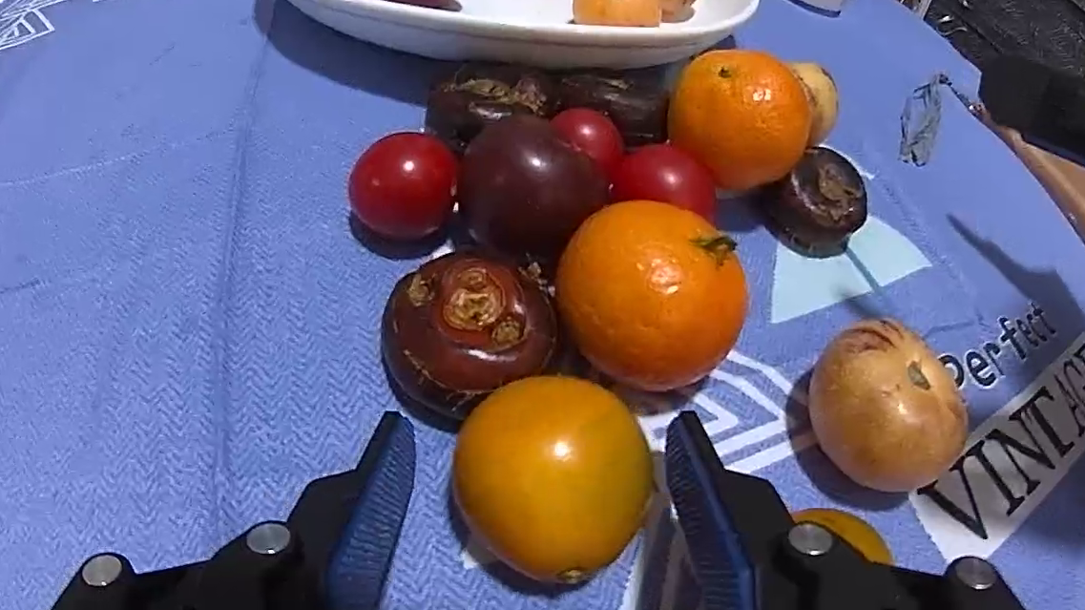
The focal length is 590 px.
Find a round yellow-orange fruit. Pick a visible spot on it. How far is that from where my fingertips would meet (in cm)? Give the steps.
Where the fingertips would meet: pixel (537, 435), depth ≈ 13.1 cm
Round yellow-orange fruit: pixel (553, 476), depth ≈ 9.6 cm
Forward = object depth − fingertip depth = 9.6 − 13.1 = -3.5 cm
Right of the fingertips ≈ 0.3 cm
Down from the fingertips ≈ -0.2 cm
Total distance = √(forward² + right² + down²) = √((-3.5)² + 0.3² + (-0.2)²) = 3.5 cm
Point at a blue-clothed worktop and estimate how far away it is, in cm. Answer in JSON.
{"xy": [72, 322], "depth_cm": 12.6}
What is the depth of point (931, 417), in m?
0.11
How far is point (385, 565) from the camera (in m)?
0.10
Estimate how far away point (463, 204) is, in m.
0.15
